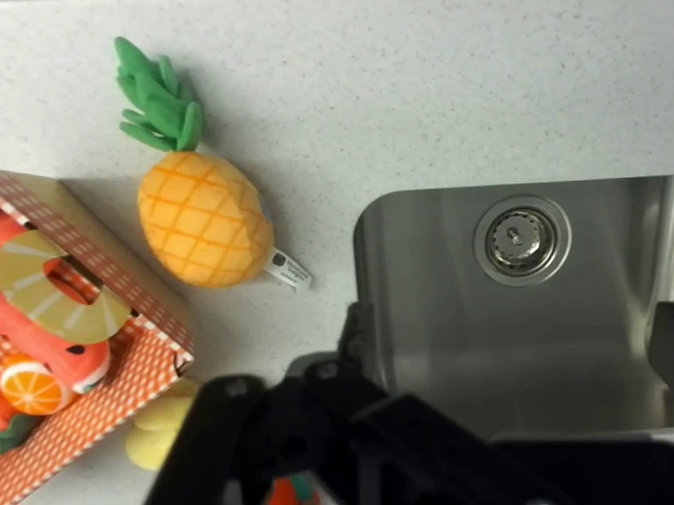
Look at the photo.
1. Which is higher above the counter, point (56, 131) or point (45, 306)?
Point (45, 306).
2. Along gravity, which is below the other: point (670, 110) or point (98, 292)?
Point (670, 110).
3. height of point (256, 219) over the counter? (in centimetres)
6.3 centimeters.
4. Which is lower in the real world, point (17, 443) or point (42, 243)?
Point (17, 443).
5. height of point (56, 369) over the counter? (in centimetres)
6.3 centimeters.
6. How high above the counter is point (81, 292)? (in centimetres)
9.9 centimeters.
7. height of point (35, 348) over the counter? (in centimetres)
5.8 centimeters.
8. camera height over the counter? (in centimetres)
40.8 centimeters.
